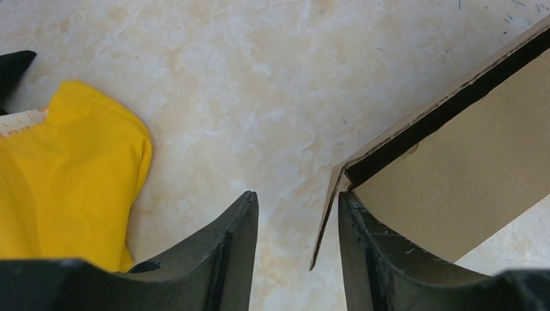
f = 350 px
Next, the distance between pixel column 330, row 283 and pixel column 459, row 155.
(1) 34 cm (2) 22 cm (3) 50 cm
2
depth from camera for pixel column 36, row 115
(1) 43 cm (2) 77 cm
1
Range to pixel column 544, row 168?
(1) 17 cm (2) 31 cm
1
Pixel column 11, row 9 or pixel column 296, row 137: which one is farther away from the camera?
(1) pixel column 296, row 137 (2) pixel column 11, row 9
2
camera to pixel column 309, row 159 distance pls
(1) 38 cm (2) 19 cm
1
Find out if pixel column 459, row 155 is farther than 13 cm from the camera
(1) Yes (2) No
1
